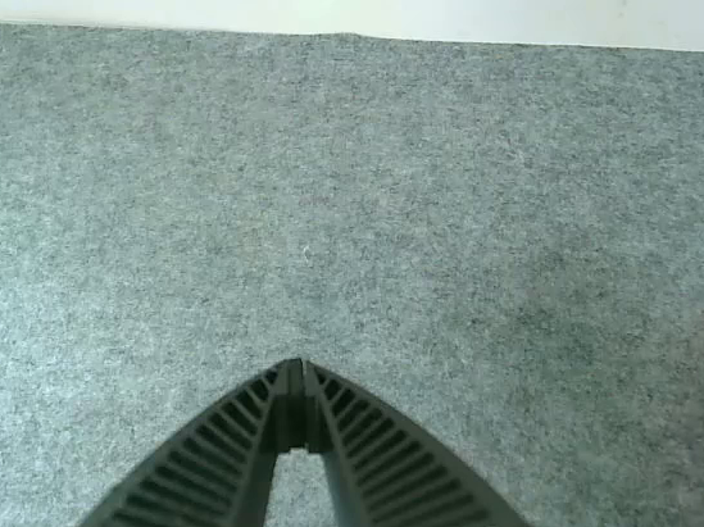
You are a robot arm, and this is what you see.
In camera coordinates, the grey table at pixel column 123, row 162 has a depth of 43.0 cm.
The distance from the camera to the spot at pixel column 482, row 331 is 36.0 cm.
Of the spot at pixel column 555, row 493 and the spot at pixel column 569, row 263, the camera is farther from the spot at pixel column 569, row 263.
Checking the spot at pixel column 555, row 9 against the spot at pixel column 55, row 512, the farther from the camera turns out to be the spot at pixel column 555, row 9.
